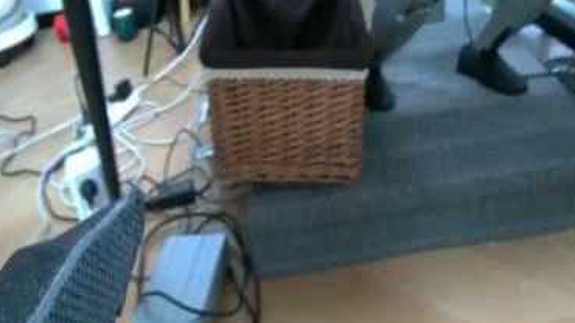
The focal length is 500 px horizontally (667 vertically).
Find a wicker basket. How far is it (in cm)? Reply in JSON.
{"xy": [283, 25], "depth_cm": 127.8}
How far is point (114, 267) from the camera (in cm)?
10.8
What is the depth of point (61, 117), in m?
1.728
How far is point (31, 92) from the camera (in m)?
1.940
